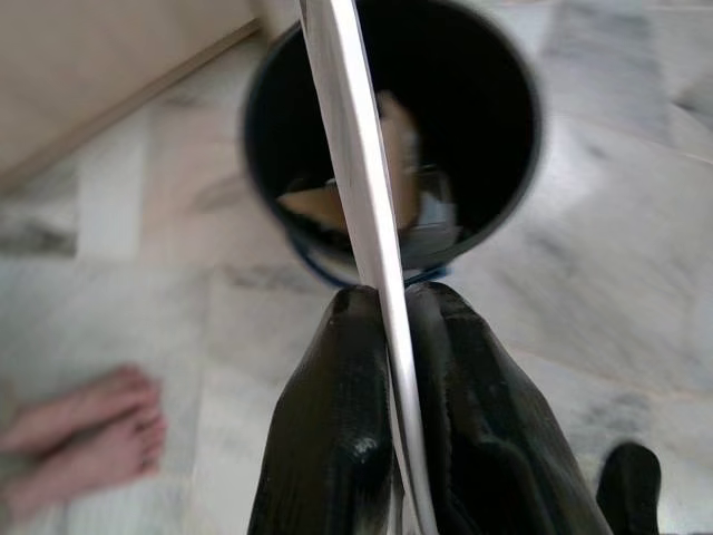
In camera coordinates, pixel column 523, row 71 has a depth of 41.8 centimetres.
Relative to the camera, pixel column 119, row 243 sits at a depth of 75.5 centimetres.
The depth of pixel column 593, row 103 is 70.4 centimetres.
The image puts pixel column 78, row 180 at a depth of 79.6 centimetres.
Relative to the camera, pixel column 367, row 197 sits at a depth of 7.6 centimetres.
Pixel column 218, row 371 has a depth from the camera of 68.4 centimetres.
